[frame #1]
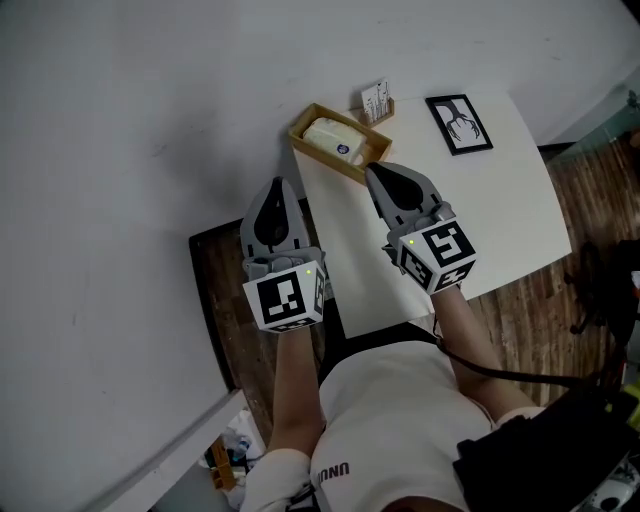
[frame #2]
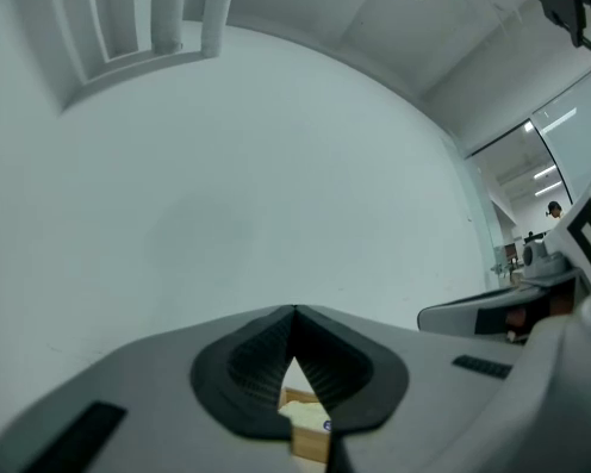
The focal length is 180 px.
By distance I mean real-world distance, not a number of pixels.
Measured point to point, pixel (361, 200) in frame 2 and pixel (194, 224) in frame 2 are 51.5cm apart.
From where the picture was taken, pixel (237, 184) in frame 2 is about 43.9cm away.
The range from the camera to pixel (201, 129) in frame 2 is 43.5cm.
